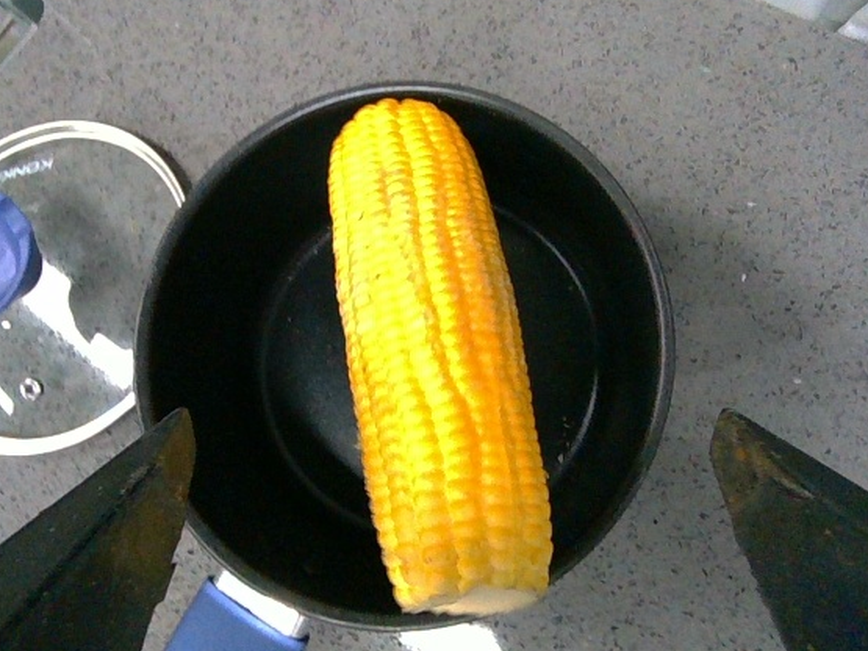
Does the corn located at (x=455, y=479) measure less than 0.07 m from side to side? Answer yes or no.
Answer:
yes
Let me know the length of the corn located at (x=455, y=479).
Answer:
0.148 m or so.
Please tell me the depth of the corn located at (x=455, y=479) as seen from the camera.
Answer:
Maybe 0.146 m.
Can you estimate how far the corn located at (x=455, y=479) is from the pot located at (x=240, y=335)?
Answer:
Roughly 0.148 m.
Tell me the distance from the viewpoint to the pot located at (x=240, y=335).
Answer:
0.269 m.
